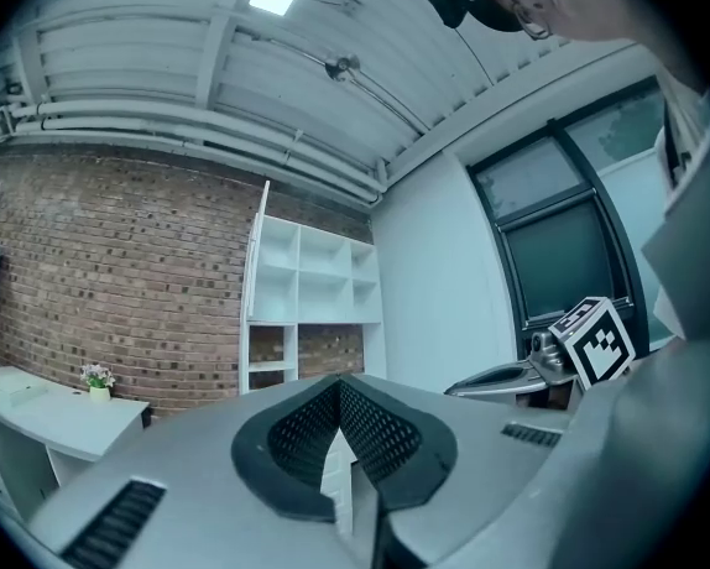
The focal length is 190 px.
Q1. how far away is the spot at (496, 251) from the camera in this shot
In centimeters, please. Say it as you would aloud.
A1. one hundred eighteen centimetres

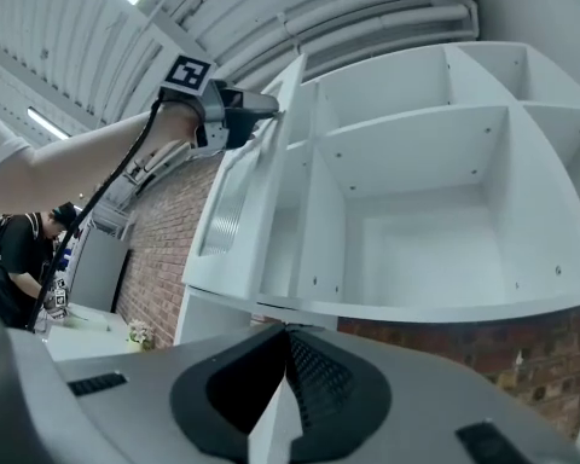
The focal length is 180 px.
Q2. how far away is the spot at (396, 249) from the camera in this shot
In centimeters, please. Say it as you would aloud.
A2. forty-two centimetres

